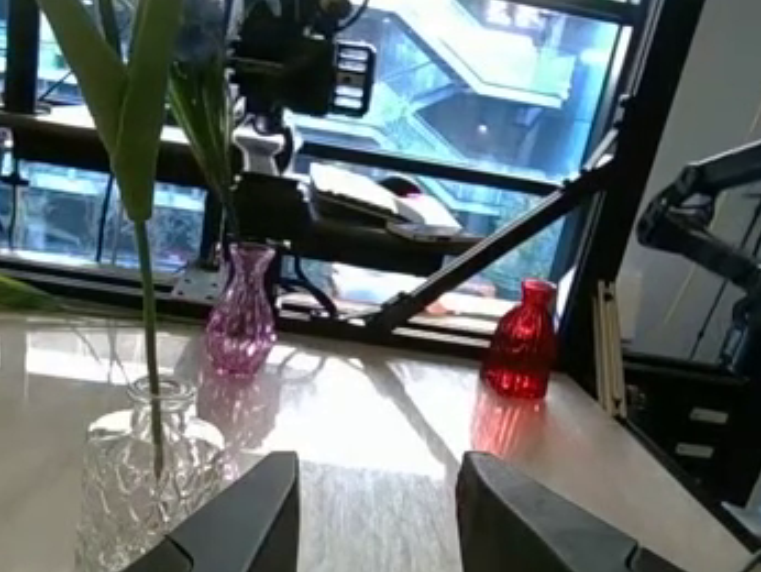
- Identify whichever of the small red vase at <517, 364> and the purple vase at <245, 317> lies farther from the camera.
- The small red vase, I'd say.
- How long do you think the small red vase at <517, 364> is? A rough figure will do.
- Estimated 12 cm.
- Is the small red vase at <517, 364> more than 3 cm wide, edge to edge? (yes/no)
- yes
